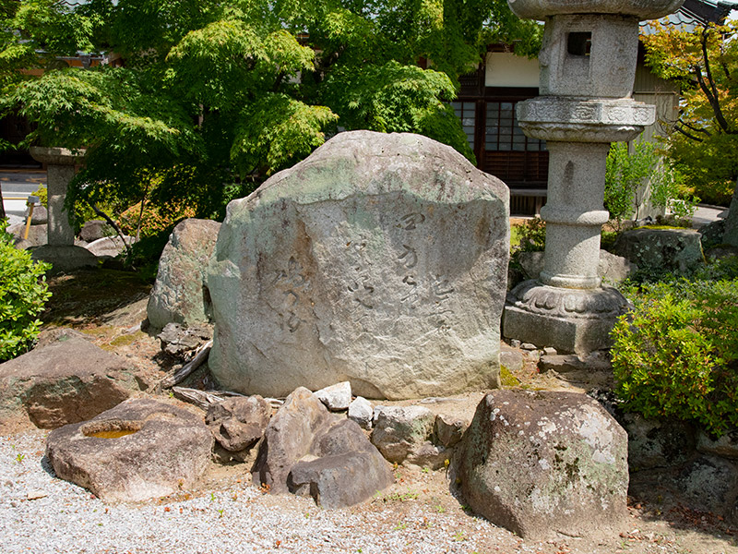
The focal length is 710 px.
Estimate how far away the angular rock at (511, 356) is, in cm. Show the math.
Opposite edges: (511, 346), (511, 371)
True span ≈ 25.4 cm
Apparent span = 371 − 346 = 25 px
Depth = focal length × true span / apparent span = 710 × 25.4 / 25 = 721.4 cm
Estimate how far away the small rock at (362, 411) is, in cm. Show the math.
Opposite edges: (362, 397), (362, 428)
True span ≈ 26.8 cm
Apparent span = 428 − 397 = 31 px
Depth = focal length × true span / apparent span = 710 × 26.8 / 31 = 613.8 cm
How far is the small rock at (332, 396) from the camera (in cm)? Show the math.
Opposite edges: (315, 395), (349, 383)
True span ≈ 32.4 cm
Apparent span = √((349 − 315)² + (395 − 383)²) = 36 px
Depth = focal length × true span / apparent span = 710 × 32.4 / 36 = 639.0 cm
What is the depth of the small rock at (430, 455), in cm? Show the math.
Opposite edges: (407, 455), (448, 461)
True span ≈ 34.0 cm
Apparent span = √((448 − 407)² + (461 − 455)²) = 41 px
Depth = focal length × true span / apparent span = 710 × 34.0 / 41 = 588.8 cm
